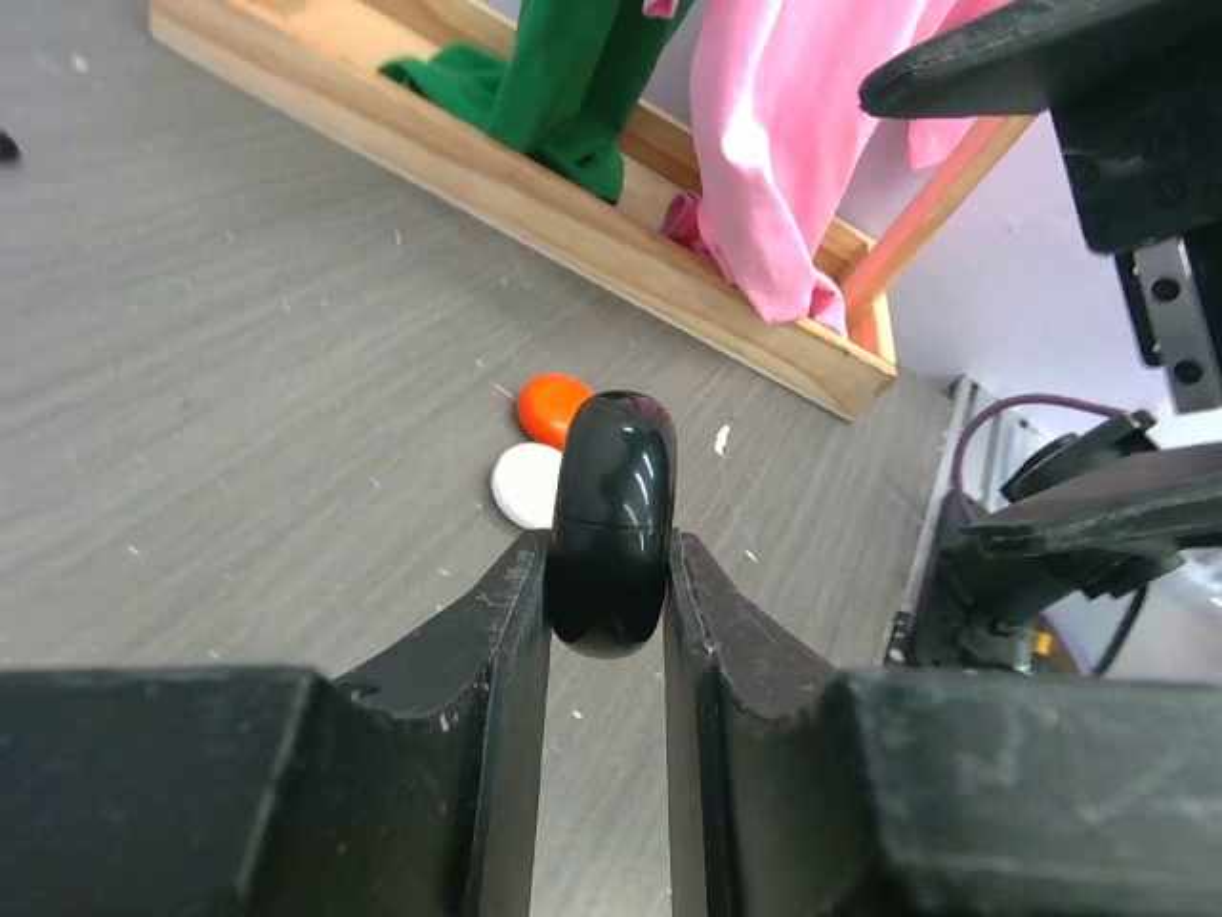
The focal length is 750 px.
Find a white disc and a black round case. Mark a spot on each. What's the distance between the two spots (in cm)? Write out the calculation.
White disc: pixel (524, 484), depth ≈ 37.1 cm
Black round case: pixel (611, 516), depth ≈ 11.8 cm
Offset across the image ≈ 4.3 cm
Depth offset = 37.1 − 11.8 = 25.3 cm
Total distance = √(offset across the image² + depth offset²) = √(4.3² + 25.3²) = 25.7 cm
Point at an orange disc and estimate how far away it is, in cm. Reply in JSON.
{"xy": [554, 404], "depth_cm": 41.3}
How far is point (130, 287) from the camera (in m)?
0.360
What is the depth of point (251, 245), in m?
0.414
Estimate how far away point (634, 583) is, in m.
0.120
